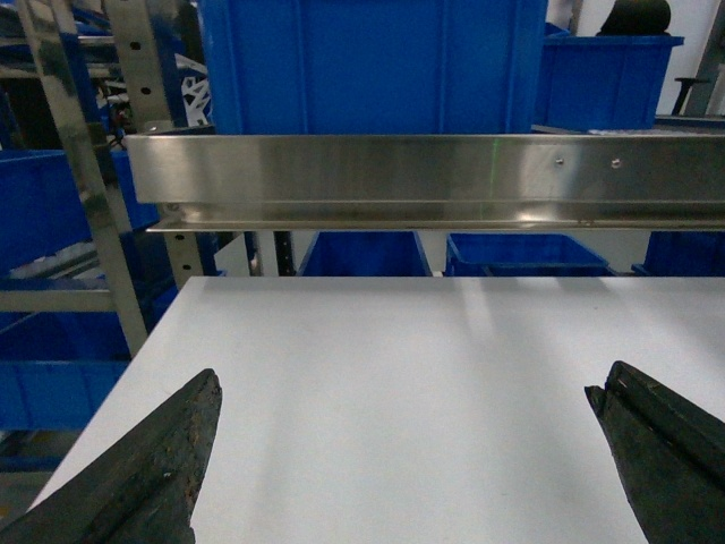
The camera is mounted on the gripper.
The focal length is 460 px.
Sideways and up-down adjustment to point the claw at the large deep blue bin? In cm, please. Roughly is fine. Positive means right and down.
-2, -2
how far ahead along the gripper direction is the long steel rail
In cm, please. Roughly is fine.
38
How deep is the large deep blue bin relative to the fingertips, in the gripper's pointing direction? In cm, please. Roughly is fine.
41
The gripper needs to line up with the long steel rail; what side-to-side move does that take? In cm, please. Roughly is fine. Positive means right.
5
